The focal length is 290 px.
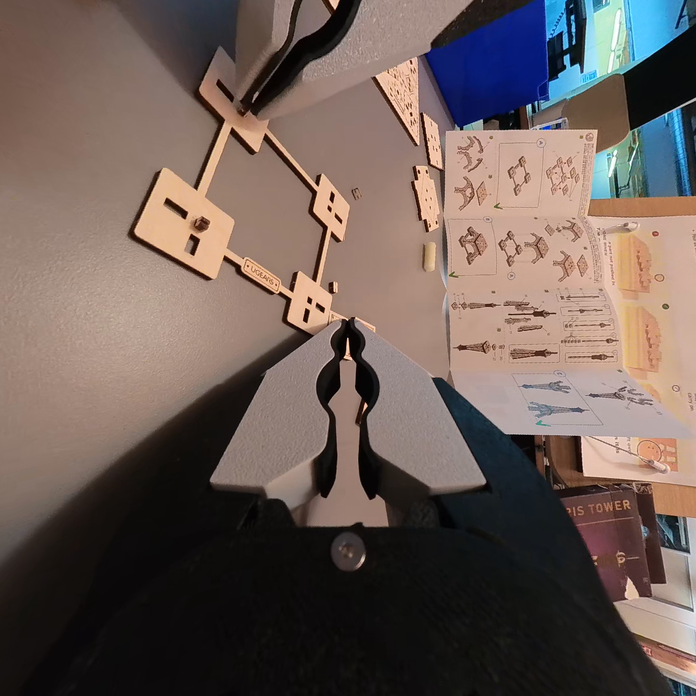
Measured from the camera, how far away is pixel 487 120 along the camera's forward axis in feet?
5.412

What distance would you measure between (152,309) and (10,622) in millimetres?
74

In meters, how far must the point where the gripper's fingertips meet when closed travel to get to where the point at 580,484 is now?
0.309

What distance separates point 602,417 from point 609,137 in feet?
6.024

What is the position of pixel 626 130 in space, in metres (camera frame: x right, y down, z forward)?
(1.255, -0.981, 1.317)

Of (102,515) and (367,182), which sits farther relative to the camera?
(367,182)

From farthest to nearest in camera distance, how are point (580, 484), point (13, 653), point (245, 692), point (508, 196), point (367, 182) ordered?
point (508, 196) → point (580, 484) → point (367, 182) → point (13, 653) → point (245, 692)

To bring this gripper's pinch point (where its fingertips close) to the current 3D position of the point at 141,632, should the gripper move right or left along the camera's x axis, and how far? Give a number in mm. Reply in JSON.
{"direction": "left", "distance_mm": 29}

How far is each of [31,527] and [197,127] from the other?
12.3cm

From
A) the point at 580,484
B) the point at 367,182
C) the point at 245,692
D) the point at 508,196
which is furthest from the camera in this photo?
the point at 508,196

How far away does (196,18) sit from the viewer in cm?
10.2

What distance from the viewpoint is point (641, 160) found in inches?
178.26

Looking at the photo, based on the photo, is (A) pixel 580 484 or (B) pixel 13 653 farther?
(A) pixel 580 484

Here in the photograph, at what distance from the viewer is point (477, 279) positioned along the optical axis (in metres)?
0.315

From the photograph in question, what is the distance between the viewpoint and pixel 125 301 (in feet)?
0.266

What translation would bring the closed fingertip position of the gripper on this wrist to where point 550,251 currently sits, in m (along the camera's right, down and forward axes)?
(0.217, -0.089, 0.160)

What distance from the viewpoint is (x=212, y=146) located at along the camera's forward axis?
0.344ft

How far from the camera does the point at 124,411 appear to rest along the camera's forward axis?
0.260ft

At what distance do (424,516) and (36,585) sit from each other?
0.284 feet

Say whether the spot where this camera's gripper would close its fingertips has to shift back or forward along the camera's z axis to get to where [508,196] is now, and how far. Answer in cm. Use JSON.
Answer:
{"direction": "forward", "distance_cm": 17.1}

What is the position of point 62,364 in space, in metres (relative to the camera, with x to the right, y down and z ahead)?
(-0.069, 0.004, 0.070)

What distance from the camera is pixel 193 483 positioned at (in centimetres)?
6.4

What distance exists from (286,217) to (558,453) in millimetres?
341

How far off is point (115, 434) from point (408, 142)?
0.960 feet

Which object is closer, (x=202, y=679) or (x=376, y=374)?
(x=202, y=679)

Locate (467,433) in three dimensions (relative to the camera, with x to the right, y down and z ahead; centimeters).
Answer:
(3.1, 2.2, 7.6)

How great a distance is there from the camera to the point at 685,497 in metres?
0.277
